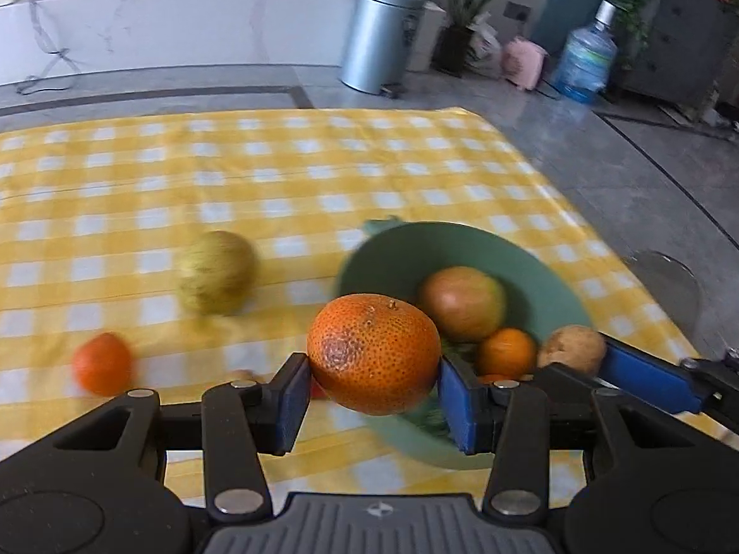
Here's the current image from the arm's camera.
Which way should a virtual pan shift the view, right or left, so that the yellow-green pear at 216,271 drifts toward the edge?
right
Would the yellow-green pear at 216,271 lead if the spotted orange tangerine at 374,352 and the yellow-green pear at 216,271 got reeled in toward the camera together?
no
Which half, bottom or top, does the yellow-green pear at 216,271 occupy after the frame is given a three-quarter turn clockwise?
bottom
